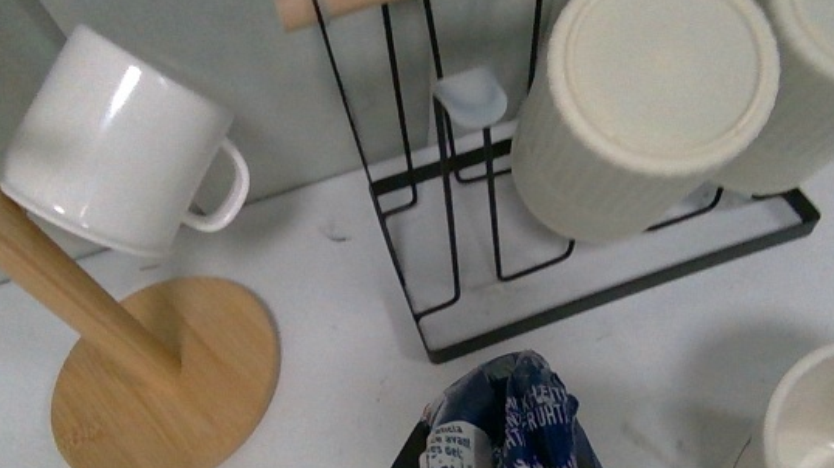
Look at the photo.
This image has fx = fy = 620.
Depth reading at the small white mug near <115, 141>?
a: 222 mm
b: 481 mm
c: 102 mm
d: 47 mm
a: 222 mm
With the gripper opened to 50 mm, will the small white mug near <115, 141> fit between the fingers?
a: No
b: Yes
a: No
